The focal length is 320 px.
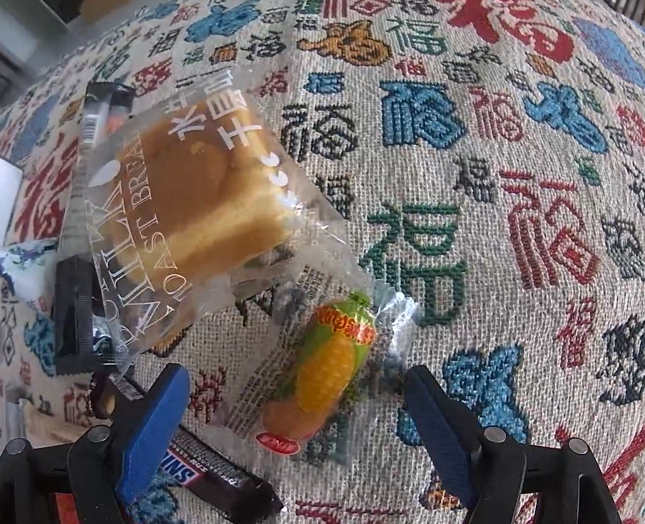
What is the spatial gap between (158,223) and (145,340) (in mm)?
45

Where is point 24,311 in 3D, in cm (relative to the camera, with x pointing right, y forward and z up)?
(-22.6, 16.4, -3.4)

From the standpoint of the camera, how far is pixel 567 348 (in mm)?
106

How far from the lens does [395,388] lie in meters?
0.116

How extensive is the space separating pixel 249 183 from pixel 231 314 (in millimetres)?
62

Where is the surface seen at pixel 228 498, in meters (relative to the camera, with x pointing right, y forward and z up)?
(-0.036, 0.098, -0.094)

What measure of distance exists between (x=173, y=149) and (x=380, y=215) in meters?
0.088

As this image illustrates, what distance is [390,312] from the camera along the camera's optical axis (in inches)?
4.90

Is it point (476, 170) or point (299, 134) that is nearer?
point (476, 170)

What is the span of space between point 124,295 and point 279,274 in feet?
0.212

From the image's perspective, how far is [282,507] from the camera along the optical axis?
0.352 ft

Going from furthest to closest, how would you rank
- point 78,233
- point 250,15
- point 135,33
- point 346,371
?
point 135,33
point 250,15
point 78,233
point 346,371

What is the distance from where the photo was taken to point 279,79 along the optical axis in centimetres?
17.0

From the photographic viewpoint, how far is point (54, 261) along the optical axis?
0.156 metres

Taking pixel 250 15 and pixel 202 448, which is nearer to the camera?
pixel 202 448

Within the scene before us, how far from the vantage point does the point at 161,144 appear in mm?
106

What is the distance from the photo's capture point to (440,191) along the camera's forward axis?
0.135 metres

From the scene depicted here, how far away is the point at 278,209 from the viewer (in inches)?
4.19

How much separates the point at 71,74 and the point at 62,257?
0.979ft

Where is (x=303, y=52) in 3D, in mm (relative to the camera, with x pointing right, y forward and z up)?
(-9, 173, 134)

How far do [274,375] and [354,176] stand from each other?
0.094 m

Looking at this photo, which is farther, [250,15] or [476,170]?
[250,15]

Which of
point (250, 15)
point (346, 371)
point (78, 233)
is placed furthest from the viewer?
point (250, 15)
